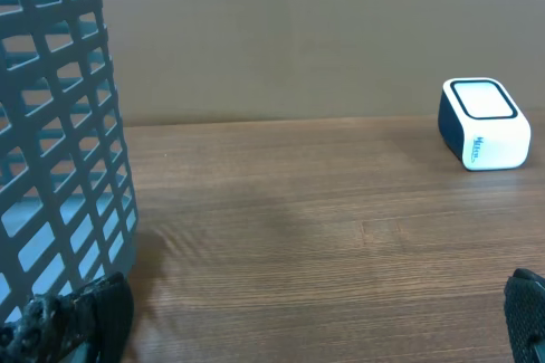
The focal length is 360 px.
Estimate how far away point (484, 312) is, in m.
0.287
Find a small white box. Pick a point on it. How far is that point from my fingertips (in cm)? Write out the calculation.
Where the fingertips would meet: pixel (318, 291), depth ~ 9.5 cm
Small white box: pixel (484, 127), depth ~ 45.0 cm
Forward = object depth - fingertip depth = 45.0 - 9.5 = 35.5 cm
Right of the fingertips ~ 20.3 cm
Down from the fingertips ~ -7.7 cm
Straight-line distance = sqrt(forward**2 + right**2 + down**2) = sqrt(35.5**2 + 20.3**2 + (-7.7)**2) = 41.6 cm
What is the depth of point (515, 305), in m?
0.086
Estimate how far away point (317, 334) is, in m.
0.272
